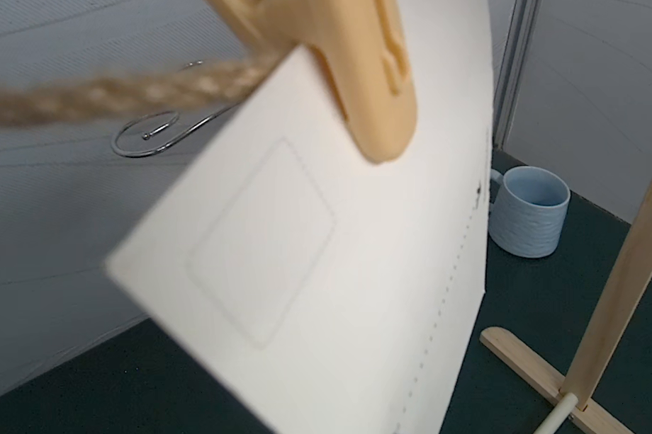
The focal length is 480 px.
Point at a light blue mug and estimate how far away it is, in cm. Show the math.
Position in the image: (529, 208)
Endpoints: (527, 258), (530, 166)
Apparent span = sqrt((530 - 527)^2 + (258 - 166)^2) = 92 px
Physical span ≈ 12.4 cm
Depth = focal length * physical span / apparent span = 480 * 12.4 / 92 = 64.7 cm
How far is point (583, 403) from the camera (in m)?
0.48
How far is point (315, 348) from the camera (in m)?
0.07
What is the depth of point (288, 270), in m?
0.06
